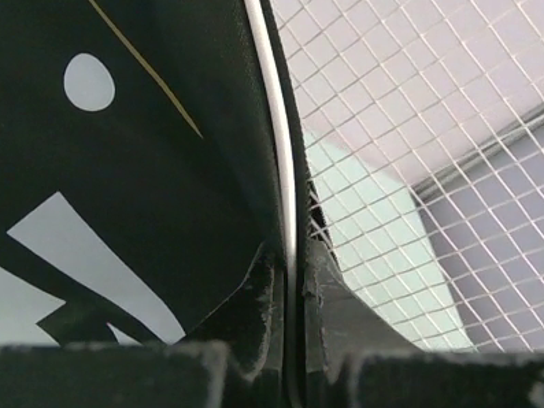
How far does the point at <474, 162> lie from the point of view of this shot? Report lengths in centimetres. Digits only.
101
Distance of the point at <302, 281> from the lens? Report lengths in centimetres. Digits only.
11
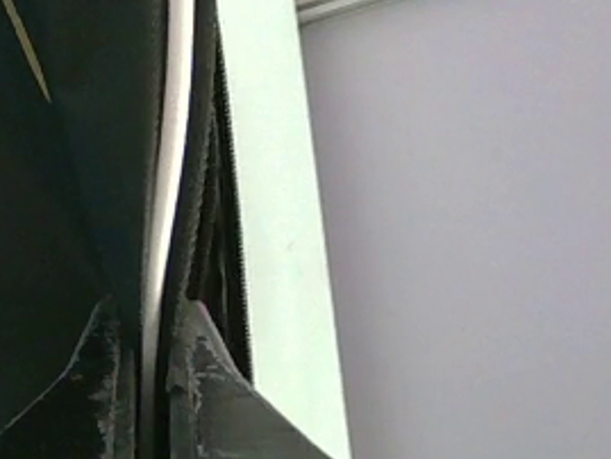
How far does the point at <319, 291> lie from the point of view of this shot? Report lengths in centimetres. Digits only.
87
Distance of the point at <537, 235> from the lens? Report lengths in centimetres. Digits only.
90
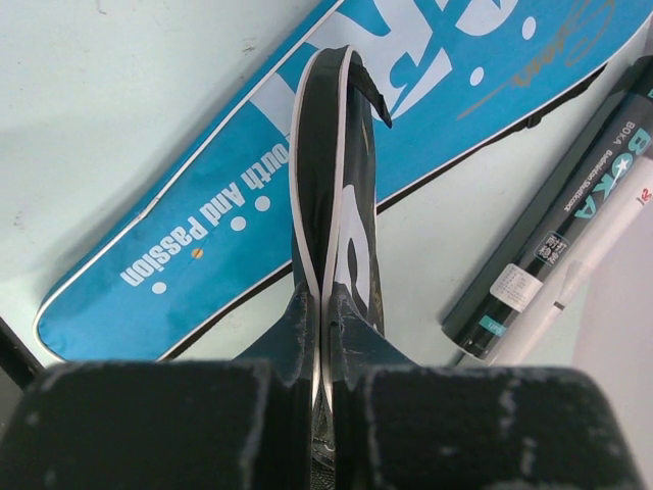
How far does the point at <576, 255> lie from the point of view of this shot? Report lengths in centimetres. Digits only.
50
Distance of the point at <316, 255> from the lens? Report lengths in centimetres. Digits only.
14
